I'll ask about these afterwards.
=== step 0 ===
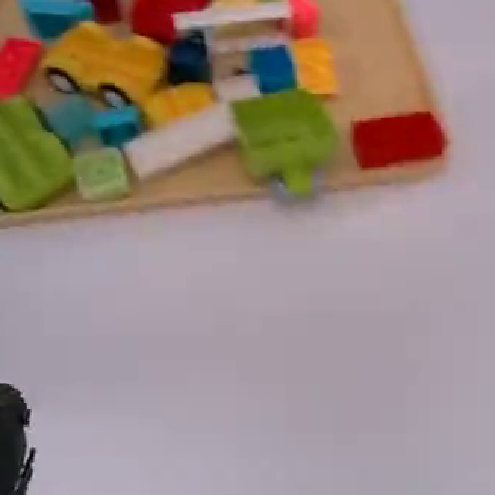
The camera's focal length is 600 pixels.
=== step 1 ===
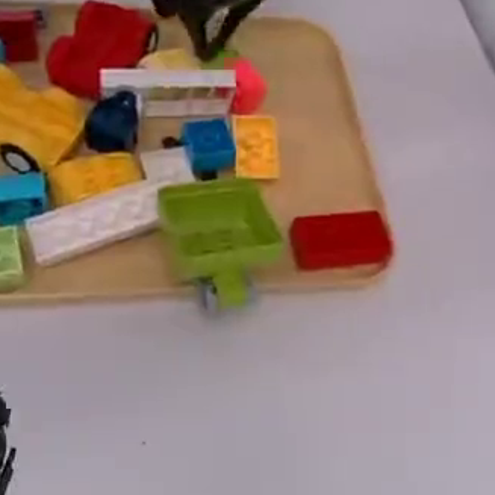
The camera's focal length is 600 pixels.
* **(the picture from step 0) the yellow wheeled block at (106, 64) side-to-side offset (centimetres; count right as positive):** -14.9
